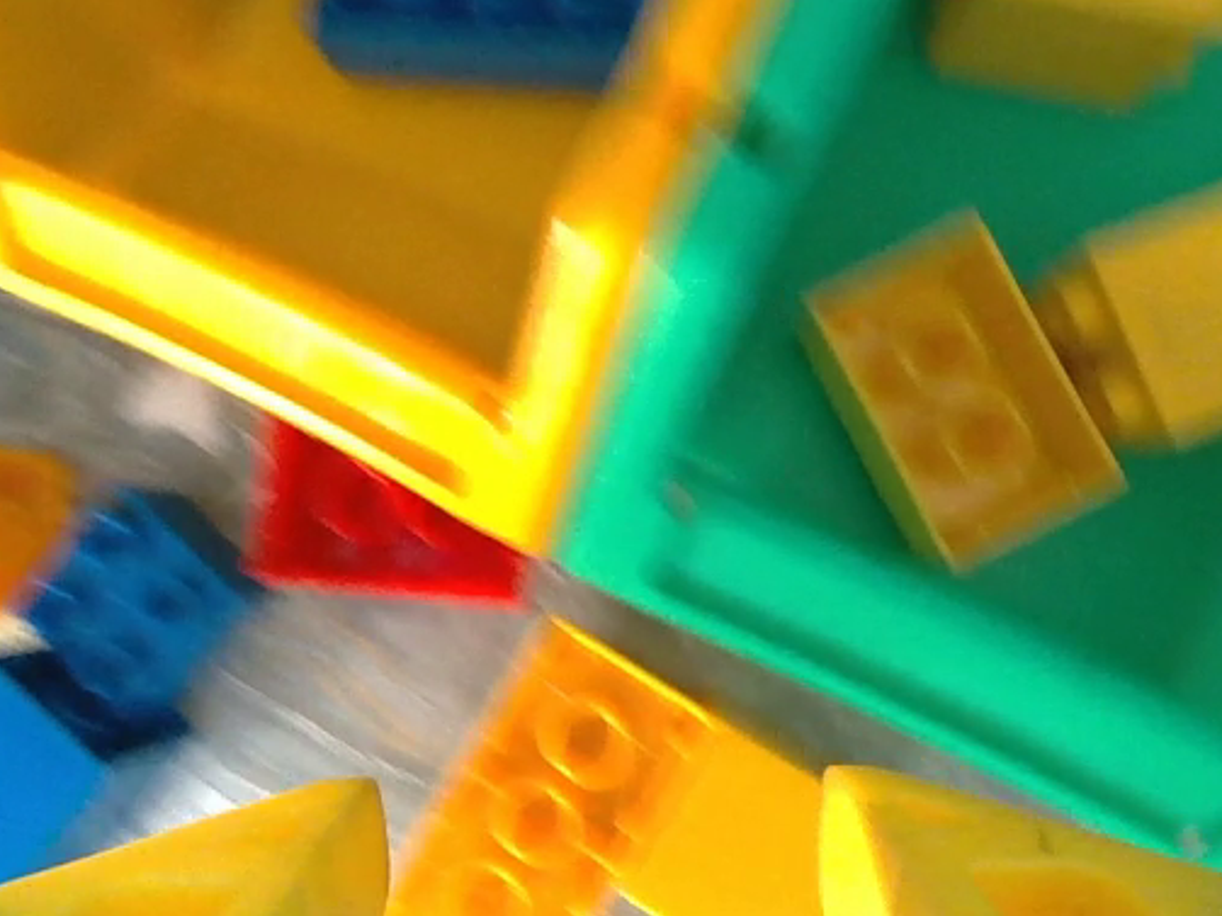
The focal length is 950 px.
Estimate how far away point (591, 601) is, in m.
0.18
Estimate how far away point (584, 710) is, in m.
0.16
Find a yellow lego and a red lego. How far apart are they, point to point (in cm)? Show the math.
Yellow lego: at (982, 445), depth ~ 15.4 cm
Red lego: at (338, 526), depth ~ 16.6 cm
Difference across the image ~ 10.9 cm
Depth difference = 16.6 - 15.4 = 1.2 cm
Straight-line distance = sqrt(difference across the image**2 + depth difference**2) = sqrt(10.9**2 + 1.2**2) = 11.0 cm
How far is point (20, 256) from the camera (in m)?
0.15
